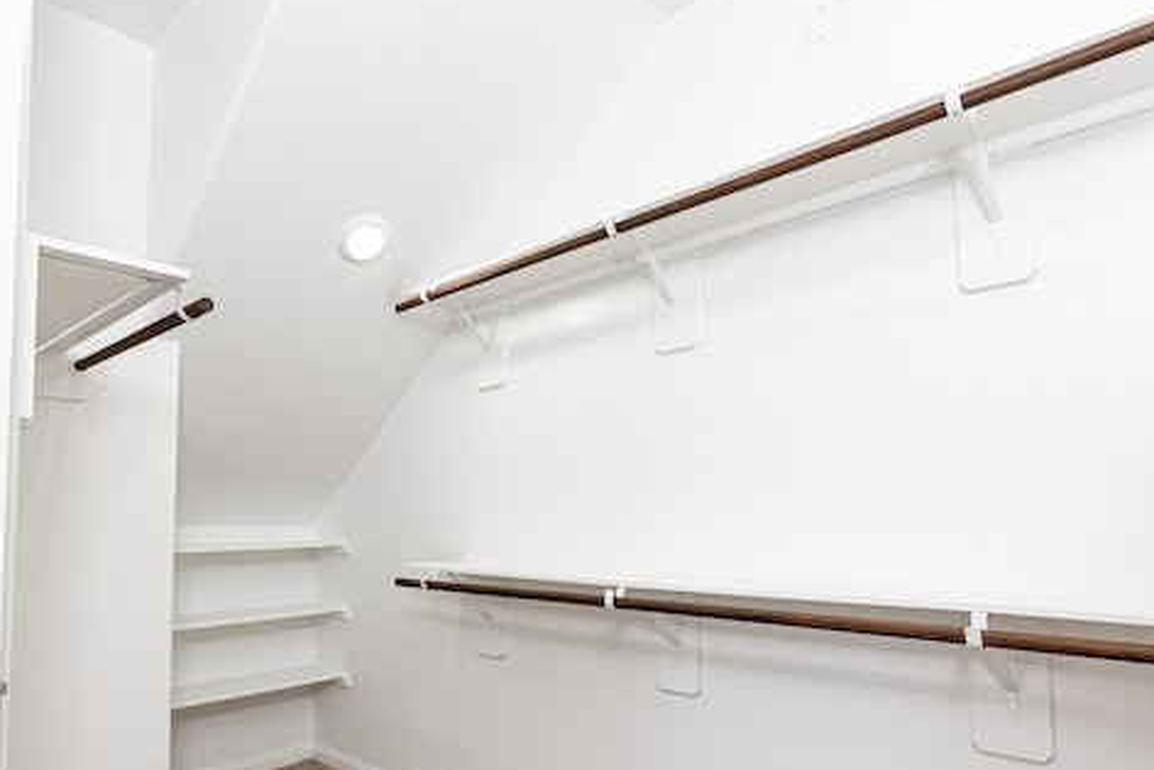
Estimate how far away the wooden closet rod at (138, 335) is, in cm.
167.3
